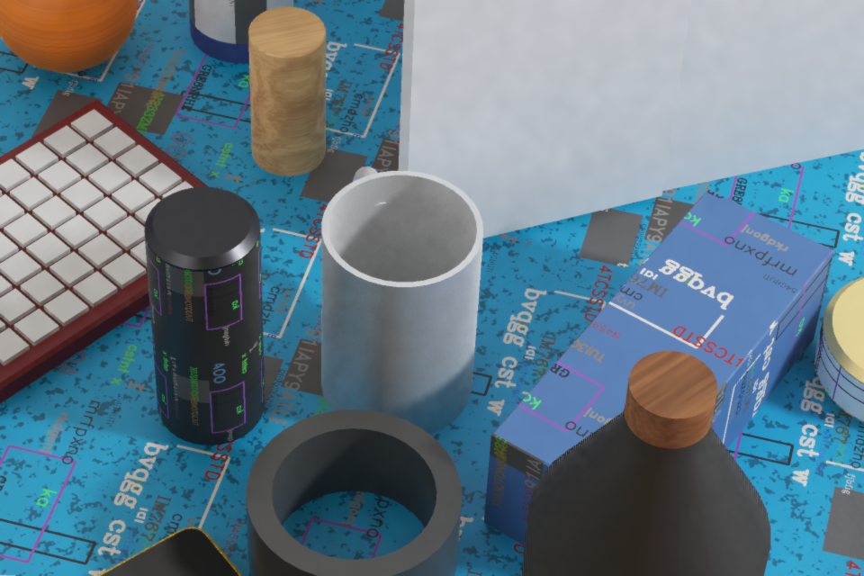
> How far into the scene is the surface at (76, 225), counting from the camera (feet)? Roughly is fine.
The surface at (76, 225) is at a depth of 4 feet.
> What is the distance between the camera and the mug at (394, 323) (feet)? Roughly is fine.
From where the picture was taken, the mug at (394, 323) is about 4 feet away.
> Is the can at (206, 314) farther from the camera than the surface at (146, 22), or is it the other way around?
Given the can at (206, 314) and the surface at (146, 22), the farther one from the lens is the surface at (146, 22).
